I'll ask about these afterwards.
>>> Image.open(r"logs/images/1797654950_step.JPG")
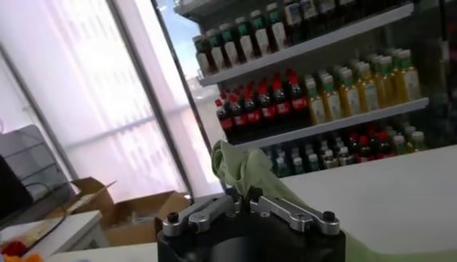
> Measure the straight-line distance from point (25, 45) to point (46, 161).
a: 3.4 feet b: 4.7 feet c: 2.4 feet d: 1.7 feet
a
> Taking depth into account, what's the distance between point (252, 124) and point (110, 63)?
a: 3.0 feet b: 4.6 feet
b
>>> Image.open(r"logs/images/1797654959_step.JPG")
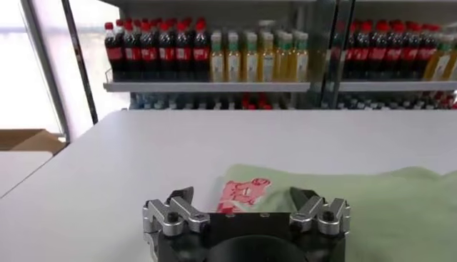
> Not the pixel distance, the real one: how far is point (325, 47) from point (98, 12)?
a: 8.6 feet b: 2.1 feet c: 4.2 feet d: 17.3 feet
c
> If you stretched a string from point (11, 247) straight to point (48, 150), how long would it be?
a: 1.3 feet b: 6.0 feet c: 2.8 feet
b
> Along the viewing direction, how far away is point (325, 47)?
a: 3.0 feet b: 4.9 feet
a
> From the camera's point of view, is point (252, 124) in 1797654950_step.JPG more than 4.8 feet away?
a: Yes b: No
b
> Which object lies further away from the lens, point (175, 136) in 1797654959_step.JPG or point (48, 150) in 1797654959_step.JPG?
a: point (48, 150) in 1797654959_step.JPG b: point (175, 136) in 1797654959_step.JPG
a
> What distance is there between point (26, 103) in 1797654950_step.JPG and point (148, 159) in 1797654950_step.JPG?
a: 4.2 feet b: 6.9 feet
a
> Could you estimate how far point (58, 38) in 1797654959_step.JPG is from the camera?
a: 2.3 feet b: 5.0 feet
b
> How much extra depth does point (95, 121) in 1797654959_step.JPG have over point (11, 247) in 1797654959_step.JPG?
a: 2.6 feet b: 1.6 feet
a
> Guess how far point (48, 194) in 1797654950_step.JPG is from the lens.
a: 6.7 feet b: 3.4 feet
a
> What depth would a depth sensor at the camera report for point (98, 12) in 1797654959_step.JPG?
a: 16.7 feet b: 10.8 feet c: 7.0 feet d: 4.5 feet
d
